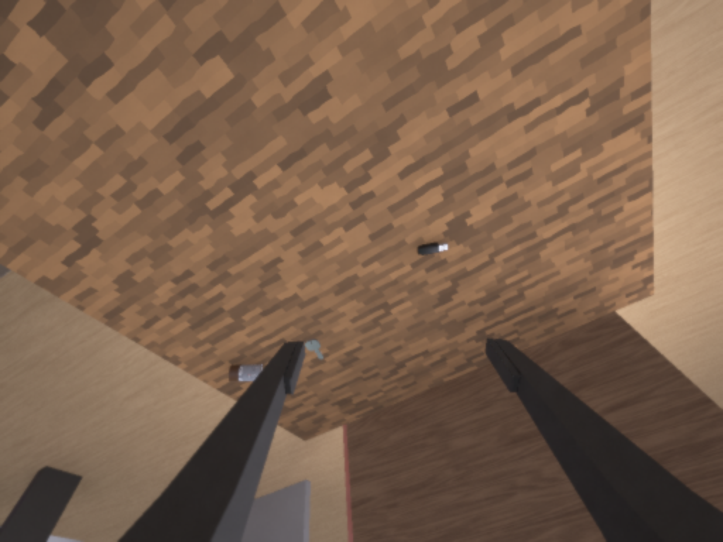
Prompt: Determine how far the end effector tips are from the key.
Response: 419 mm

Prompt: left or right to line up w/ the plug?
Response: Right

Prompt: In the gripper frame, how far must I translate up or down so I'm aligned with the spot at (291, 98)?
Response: Up by 122 mm

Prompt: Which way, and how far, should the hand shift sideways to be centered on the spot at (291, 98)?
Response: Left by 82 mm

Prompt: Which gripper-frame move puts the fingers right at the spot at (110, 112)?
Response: Left by 252 mm, up by 108 mm, forward by 228 mm

